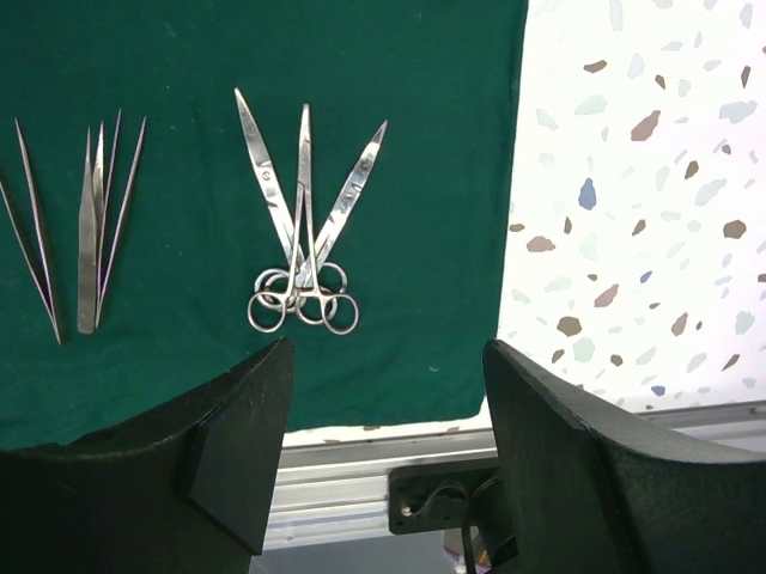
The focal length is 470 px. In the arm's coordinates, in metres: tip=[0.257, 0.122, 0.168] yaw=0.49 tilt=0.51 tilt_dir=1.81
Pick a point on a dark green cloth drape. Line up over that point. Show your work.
Dark green cloth drape: at (432, 66)
Spot straight below the gripper: (356, 229)
Gap right in the image ≈ 0.045 m
Gap up in the image ≈ 0.093 m
Image right, in the arm's axes = (cos(yaw), sin(yaw)) = (cos(0.49), sin(0.49)) = (0.882, 0.471)
Image up, in the arm's axes = (-sin(yaw), cos(yaw)) = (-0.471, 0.882)
Move = gap right × image right + gap up × image up = 0.045 × (0.882, 0.471) + 0.093 × (-0.471, 0.882) = (-0.004, 0.103) m
Goal = tip + move = (0.257, 0.122) + (-0.004, 0.103) = (0.253, 0.225) m
Distance to move = √((-0.004)² + 0.103²) = 0.103 m
Lined up before the move (within 0.02 m)? 0.103 ≥ 0.02, so no
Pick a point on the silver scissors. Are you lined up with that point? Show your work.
Silver scissors: at (293, 293)
Spot straight below the gripper: (356, 229)
Gap right in the image ≈ -0.043 m
Gap up in the image ≈ -0.040 m
Image right, in the arm's axes = (cos(yaw), sin(yaw)) = (cos(0.49), sin(0.49)) = (0.882, 0.471)
Image up, in the arm's axes = (-sin(yaw), cos(yaw)) = (-0.471, 0.882)
Move = gap right × image right + gap up × image up = -0.043 × (0.882, 0.471) + (-0.040) × (-0.471, 0.882) = (-0.019, -0.056) m
Goal = tip + move = (0.257, 0.122) + (-0.019, -0.056) = (0.238, 0.066) m
Distance to move = √((-0.019)² + (-0.056)²) = 0.059 m
Lined up (within 0.02 m)? 0.059 ≥ 0.02, so no
